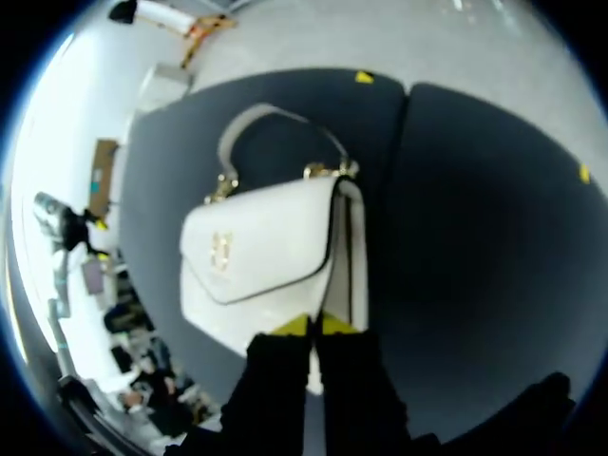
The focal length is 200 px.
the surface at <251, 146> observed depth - 0.21m
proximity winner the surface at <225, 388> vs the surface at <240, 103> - the surface at <240, 103>
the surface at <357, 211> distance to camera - 0.14m
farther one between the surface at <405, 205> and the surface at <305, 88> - the surface at <305, 88>
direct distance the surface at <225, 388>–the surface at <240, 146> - 0.42m
